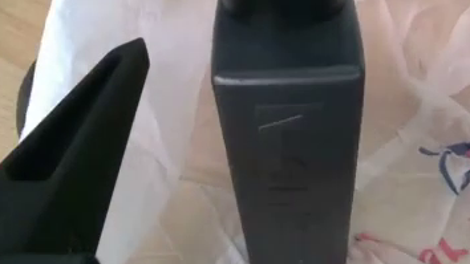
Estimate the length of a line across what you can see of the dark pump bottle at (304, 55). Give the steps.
Actual size ≈ 3.4 cm
Edge pixels: (213, 61), (362, 52)
Size in pixels = sqrt((362 - 213)^2 + (61 - 52)^2) = 149 px
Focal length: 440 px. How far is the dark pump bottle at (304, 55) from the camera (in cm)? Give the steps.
Distance = focal length * actual size / size in pixels = 440 * 3.4 / 149 = 10.0 cm
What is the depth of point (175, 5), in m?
0.19
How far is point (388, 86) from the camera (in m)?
0.23
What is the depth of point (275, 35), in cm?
10.6
